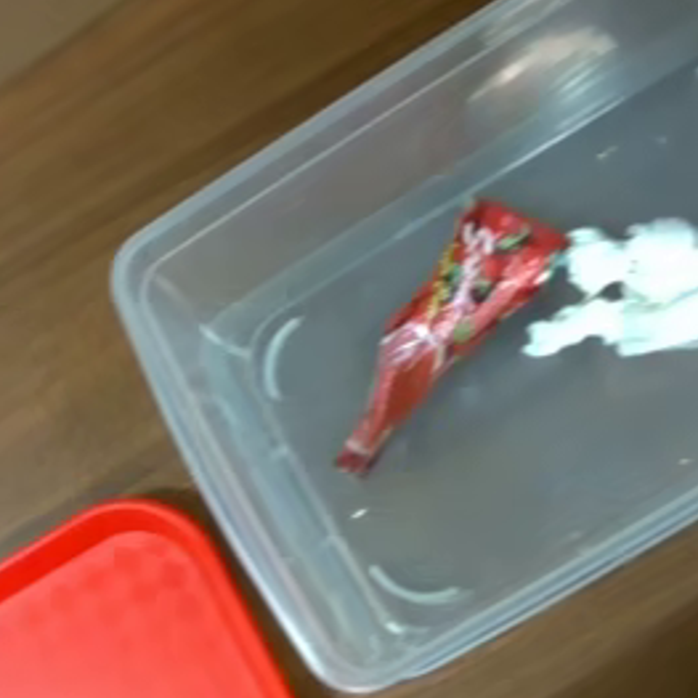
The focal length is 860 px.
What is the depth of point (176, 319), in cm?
34.8
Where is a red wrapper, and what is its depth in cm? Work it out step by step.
Pixel: (502, 253)
Opposite edges: (351, 471), (525, 217)
Span in the image = sqrt((525 - 351)**2 + (471 - 217)**2) = 308 px
Physical span ~ 13.3 cm
Depth = focal length * physical span / span in the image = 860 * 13.3 / 308 = 37.1 cm
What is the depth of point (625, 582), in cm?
36.2
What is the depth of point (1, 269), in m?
0.45
